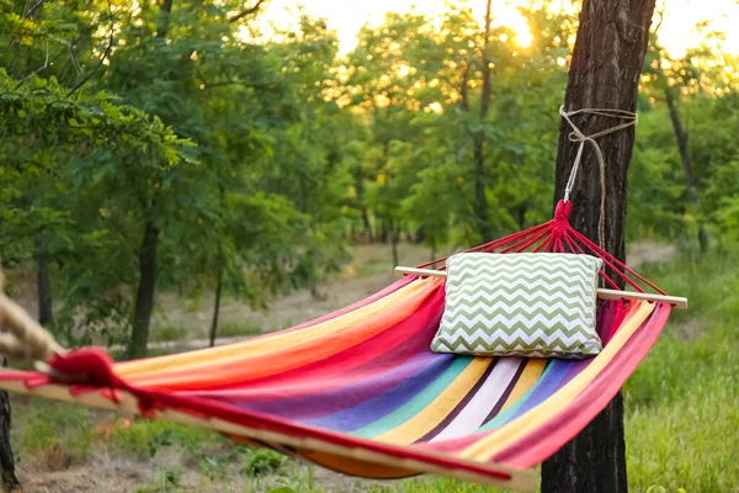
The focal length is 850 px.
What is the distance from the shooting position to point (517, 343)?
8.98ft

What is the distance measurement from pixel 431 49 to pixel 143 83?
2.45 metres

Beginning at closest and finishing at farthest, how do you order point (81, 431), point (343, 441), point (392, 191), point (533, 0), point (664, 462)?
point (343, 441) → point (664, 462) → point (81, 431) → point (533, 0) → point (392, 191)

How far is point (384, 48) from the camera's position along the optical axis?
26.1 ft

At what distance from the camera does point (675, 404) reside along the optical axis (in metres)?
4.50

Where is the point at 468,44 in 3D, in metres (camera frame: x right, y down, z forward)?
(0.82, -1.67, 7.09)

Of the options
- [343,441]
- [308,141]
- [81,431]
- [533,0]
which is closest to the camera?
[343,441]

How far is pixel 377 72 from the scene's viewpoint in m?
7.81

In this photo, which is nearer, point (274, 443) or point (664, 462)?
point (274, 443)

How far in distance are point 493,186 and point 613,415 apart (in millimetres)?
4859

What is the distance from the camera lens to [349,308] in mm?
2781

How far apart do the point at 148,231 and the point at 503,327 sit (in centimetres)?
496

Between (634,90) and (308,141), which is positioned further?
(308,141)

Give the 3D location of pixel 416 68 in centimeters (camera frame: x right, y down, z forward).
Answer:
(40, -151, 723)

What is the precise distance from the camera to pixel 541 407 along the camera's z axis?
1.84 meters

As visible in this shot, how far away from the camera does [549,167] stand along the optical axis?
7453 millimetres

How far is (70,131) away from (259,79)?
3.21 meters

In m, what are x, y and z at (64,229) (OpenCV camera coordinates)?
(-2.06, -0.11, 5.76)

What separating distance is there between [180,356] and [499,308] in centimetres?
117

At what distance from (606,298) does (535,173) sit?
188 inches

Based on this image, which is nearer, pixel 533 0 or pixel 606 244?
pixel 606 244

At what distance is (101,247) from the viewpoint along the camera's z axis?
6.62m

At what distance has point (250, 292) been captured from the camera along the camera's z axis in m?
7.95
